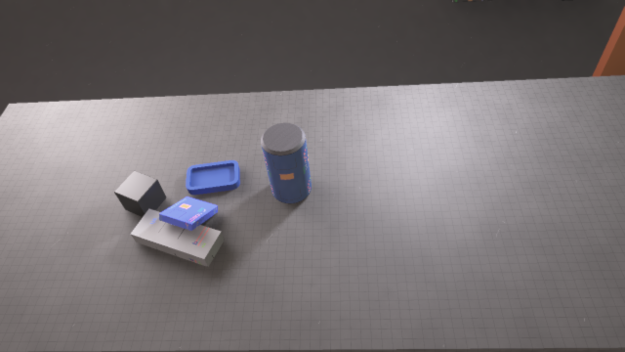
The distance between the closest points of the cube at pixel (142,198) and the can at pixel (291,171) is 17.6 cm.
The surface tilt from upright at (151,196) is 0°.
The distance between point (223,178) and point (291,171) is 15.7 cm.
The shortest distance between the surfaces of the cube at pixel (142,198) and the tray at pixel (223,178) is 3.6 cm.
